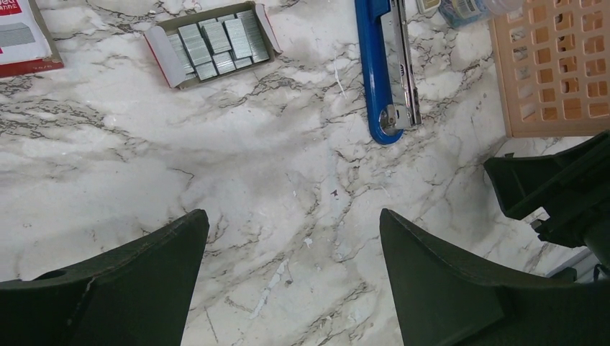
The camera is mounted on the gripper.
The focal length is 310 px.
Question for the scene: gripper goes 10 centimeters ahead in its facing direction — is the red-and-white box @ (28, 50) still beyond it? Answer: No
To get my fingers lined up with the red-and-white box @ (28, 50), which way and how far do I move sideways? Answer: 0.133 meters left
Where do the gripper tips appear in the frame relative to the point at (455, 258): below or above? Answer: Above
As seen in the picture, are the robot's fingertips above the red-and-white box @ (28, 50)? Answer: No
